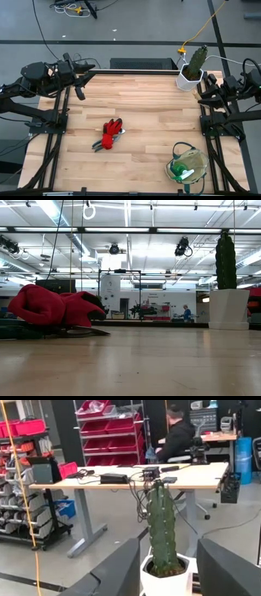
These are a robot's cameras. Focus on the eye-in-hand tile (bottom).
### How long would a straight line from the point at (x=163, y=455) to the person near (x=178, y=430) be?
1.1 feet

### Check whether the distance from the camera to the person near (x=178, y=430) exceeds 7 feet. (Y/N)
Y

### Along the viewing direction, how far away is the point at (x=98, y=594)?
0.2 feet

